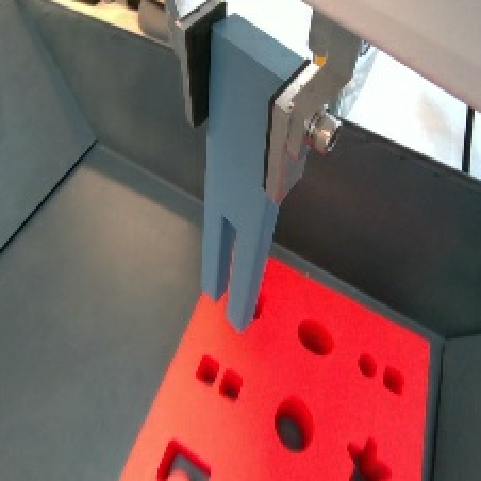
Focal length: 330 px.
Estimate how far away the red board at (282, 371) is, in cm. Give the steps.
True size ≈ 25.1 cm
Opposite edges: (169, 371), (428, 371)
Size in the image = 428 − 169 = 259 px
Distance = focal length × true size ÷ size in the image = 330 × 25.1 ÷ 259 = 32.0 cm
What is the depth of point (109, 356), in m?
0.371
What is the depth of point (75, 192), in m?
0.485
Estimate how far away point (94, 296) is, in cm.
40.6
